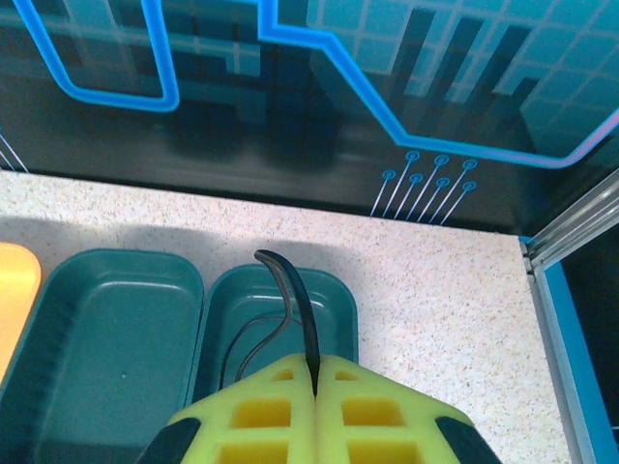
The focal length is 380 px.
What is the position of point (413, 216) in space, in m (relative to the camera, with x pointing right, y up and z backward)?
(0.154, 0.030, -0.571)

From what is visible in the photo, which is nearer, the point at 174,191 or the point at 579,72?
the point at 579,72

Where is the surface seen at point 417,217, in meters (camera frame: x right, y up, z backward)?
(0.162, 0.027, -0.575)

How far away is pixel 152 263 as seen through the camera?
0.436 meters

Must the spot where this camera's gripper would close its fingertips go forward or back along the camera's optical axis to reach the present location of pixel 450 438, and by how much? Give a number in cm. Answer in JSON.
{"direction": "back", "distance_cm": 3.6}

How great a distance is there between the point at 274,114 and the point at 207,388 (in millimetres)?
309

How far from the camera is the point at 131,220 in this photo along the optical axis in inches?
20.20

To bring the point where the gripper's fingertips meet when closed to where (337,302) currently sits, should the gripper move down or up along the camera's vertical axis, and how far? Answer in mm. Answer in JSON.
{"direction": "down", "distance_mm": 44}

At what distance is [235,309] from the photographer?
46.3cm

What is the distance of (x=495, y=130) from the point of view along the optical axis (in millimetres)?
420

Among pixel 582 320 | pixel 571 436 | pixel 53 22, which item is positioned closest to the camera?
pixel 53 22

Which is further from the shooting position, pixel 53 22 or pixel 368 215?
pixel 368 215

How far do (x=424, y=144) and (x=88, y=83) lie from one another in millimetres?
381

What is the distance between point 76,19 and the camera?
1.136ft

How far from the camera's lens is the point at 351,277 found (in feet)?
1.674

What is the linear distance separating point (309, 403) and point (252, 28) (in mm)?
355

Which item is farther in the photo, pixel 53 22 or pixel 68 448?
pixel 68 448

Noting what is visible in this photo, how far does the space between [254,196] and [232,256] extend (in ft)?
0.331

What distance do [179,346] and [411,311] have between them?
0.291 meters

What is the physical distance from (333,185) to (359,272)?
124 mm

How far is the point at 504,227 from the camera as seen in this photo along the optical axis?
1.901 feet

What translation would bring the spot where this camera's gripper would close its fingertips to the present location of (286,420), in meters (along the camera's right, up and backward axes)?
(-0.006, -0.001, 0.021)

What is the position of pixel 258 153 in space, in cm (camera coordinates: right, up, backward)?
(-6.6, 10.4, -47.9)

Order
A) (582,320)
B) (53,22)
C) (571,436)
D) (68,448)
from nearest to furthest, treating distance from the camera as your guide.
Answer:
(53,22)
(68,448)
(571,436)
(582,320)

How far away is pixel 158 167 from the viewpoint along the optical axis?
20.15 inches

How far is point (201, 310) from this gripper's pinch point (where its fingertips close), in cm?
33.5

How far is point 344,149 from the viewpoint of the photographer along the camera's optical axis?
46.3 centimetres
